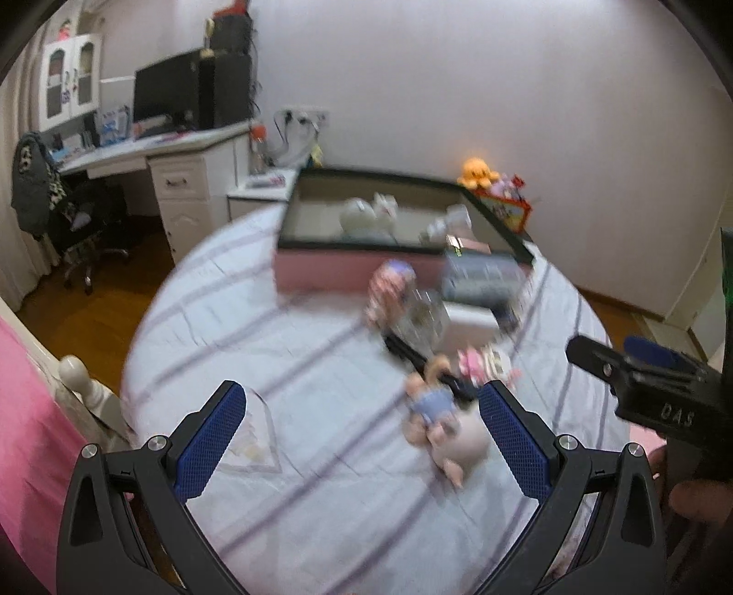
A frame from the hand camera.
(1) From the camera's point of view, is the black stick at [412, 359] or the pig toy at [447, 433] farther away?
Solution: black stick
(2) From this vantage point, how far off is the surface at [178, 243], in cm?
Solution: 111.2
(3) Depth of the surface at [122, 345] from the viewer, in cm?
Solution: 92.4
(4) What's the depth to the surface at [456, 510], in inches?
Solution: 5.3
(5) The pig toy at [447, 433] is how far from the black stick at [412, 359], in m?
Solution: 0.073
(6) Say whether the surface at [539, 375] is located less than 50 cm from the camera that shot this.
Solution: yes
